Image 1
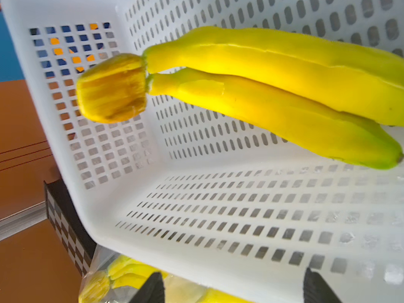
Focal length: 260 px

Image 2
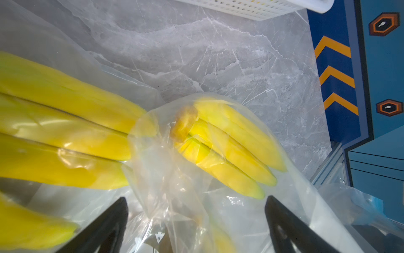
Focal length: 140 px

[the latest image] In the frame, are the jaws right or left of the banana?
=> right
